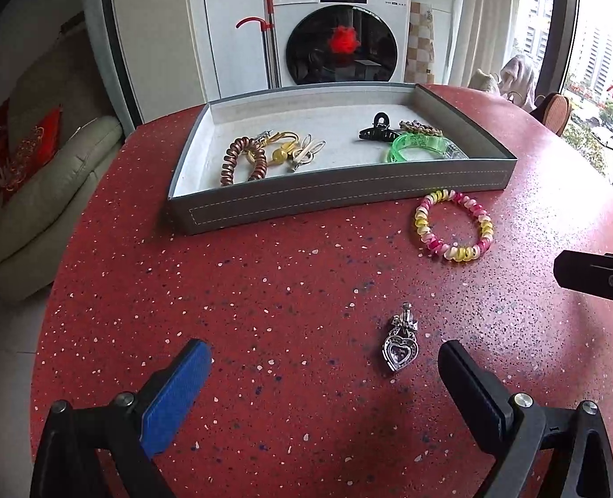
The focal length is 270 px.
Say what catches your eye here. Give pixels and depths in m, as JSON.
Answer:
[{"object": "silver heart pendant", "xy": [400, 343], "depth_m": 0.127}, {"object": "grey tray", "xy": [343, 195], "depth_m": 0.190}, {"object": "red table", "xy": [277, 425], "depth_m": 0.110}]

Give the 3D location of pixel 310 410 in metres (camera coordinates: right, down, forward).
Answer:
(0.001, 0.076, 0.114)

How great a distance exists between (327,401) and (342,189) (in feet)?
0.441

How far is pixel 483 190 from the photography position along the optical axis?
0.208 m

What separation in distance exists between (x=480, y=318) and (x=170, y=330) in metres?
0.186

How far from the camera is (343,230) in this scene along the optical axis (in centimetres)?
18.6

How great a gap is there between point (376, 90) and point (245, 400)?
0.378m

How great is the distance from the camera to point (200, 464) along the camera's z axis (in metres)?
0.096

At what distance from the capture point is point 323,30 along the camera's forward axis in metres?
0.869

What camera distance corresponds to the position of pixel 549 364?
0.347 feet

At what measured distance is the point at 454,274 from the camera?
155mm

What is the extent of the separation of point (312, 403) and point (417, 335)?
66 mm

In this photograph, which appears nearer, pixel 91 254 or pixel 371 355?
pixel 371 355

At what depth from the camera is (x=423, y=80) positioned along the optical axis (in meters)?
1.105

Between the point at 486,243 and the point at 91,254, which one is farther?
the point at 91,254

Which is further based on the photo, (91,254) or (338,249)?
(91,254)

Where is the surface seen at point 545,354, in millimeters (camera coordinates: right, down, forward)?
(147, 64, 111)

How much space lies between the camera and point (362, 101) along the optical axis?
33.0 cm
